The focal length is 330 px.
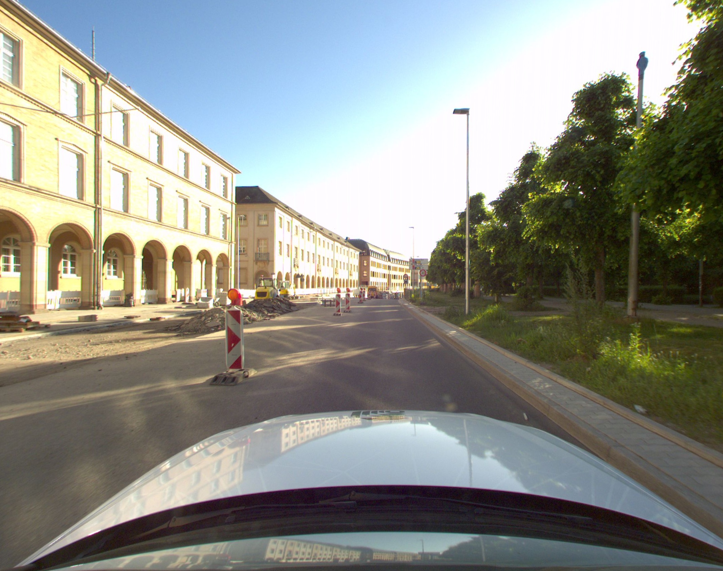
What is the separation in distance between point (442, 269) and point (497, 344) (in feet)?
138

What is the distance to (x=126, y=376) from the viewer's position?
5930 millimetres

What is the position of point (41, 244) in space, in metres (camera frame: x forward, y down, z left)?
(16.50, -1.96, 15.44)

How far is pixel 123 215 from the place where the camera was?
21.4 metres

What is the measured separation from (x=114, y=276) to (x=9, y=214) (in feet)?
33.1

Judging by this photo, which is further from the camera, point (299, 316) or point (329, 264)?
point (329, 264)

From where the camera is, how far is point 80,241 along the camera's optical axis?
22020 millimetres

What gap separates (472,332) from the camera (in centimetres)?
927

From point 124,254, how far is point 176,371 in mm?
20526

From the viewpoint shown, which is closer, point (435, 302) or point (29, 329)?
point (29, 329)

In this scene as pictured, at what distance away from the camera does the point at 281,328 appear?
12491 mm

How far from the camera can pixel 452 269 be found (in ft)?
138

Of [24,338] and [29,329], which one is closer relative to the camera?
[24,338]

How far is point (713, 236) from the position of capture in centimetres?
1347

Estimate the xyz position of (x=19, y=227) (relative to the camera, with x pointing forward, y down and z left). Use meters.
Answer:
(16.05, -2.68, 16.02)

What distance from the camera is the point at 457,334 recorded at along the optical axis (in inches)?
379

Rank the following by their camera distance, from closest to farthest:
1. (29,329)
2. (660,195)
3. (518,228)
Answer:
(660,195), (29,329), (518,228)

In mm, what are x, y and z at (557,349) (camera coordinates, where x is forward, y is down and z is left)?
(5977, 1182, -3670)

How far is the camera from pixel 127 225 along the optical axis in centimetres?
2180

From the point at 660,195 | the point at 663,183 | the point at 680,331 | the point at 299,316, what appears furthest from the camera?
the point at 299,316

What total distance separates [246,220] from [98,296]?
97.8 ft

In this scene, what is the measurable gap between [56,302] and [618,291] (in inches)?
2078

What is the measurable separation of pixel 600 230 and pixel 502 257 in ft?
32.3
